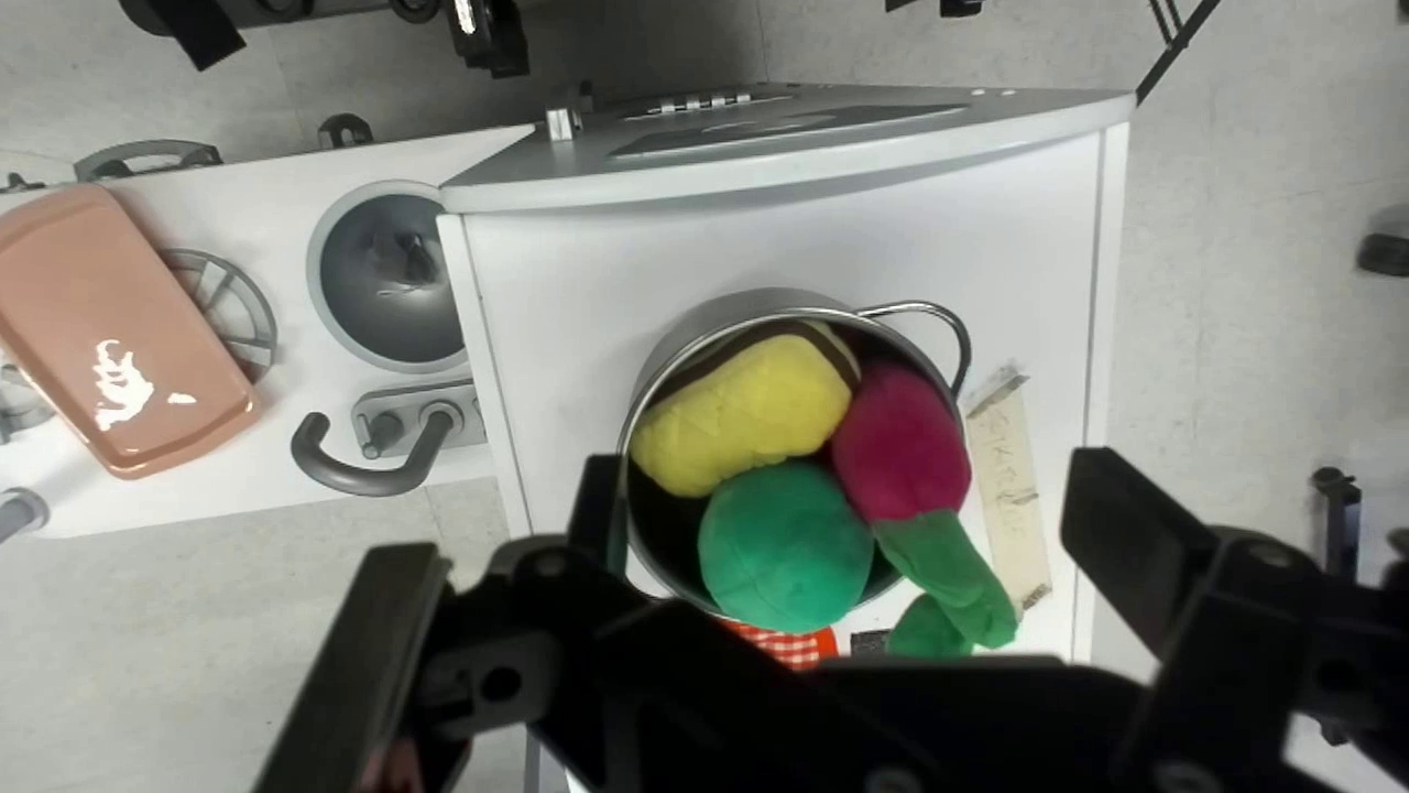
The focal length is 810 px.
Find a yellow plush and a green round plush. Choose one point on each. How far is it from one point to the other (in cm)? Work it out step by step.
Yellow plush: at (751, 409), depth: about 26.6 cm
Green round plush: at (785, 538), depth: about 26.3 cm
Offset in the image plane: about 4.3 cm
Depth offset = 26.6 - 26.3 = 0.3 cm
Distance = sqrt(offset in the image plane^2 + depth offset^2) = sqrt(4.3^2 + 0.3^2) = 4.3 cm
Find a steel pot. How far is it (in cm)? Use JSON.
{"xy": [663, 516], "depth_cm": 30.0}
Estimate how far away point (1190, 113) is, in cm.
107.7
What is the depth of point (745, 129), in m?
0.320
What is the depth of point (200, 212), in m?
0.637
